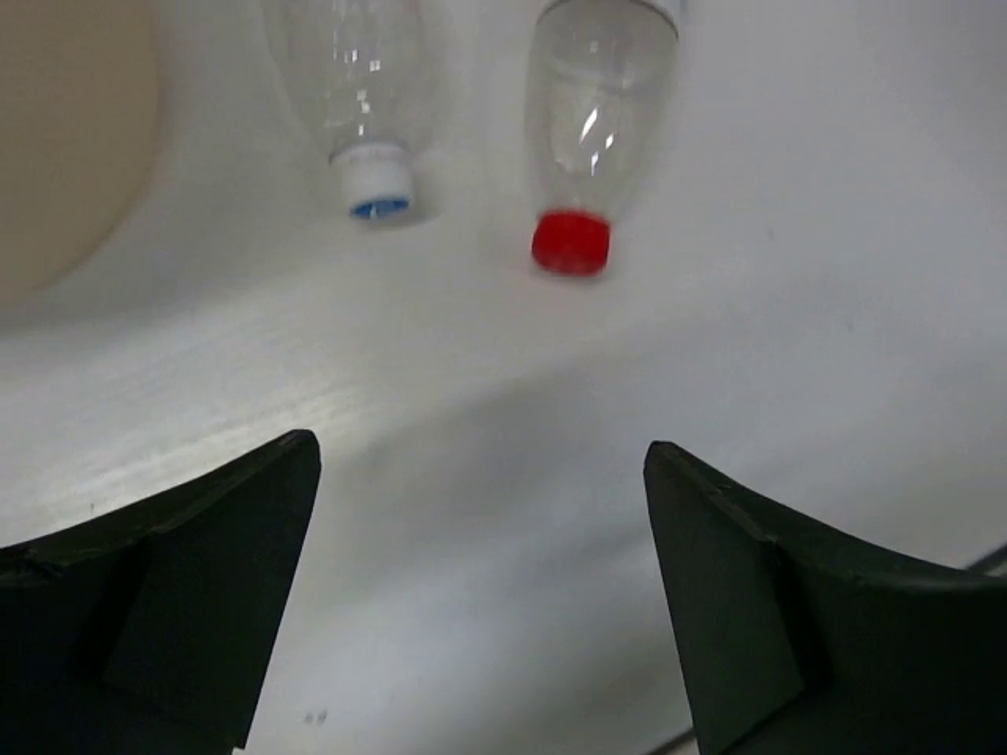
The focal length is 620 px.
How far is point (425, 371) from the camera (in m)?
0.27
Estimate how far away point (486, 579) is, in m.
0.27
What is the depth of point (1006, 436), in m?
0.32
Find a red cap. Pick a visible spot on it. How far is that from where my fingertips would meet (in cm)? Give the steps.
Where the fingertips would meet: at (478, 452), depth ~ 14.9 cm
Red cap: at (570, 241), depth ~ 24.4 cm
Ahead = object depth - fingertip depth = 24.4 - 14.9 = 9.5 cm
Right of the fingertips ~ 3.2 cm
Down from the fingertips ~ -7.3 cm
Distance = sqrt(ahead**2 + right**2 + down**2) = sqrt(9.5**2 + 3.2**2 + (-7.3)**2) = 12.4 cm
